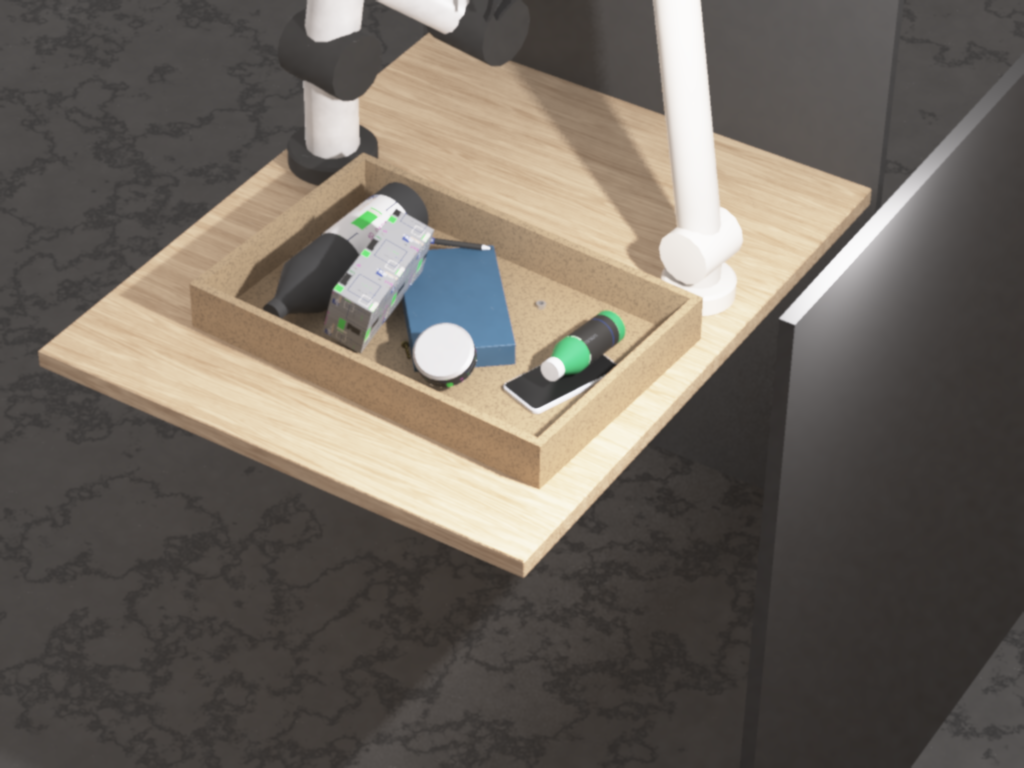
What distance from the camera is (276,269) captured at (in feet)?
14.032

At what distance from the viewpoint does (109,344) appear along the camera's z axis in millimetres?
4141

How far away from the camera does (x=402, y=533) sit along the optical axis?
4.838m

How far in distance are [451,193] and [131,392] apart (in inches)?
22.75

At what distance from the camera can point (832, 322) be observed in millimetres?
3413

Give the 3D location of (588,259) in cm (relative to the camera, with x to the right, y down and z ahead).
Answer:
(10.9, -17.8, 419.8)

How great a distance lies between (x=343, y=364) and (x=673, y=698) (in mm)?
881

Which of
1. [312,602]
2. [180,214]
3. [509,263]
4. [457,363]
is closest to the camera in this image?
[457,363]

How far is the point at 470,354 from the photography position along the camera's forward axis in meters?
4.026

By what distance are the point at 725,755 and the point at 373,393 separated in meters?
0.874

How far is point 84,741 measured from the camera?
4.465 m

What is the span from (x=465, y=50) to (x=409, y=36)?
169.5cm

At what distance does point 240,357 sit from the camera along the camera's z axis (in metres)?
4.122

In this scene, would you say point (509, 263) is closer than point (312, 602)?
Yes

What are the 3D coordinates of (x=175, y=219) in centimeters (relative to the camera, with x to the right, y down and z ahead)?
(-63.0, -30.8, 551.0)

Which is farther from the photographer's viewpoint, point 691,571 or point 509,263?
point 691,571

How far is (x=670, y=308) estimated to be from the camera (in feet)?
13.618
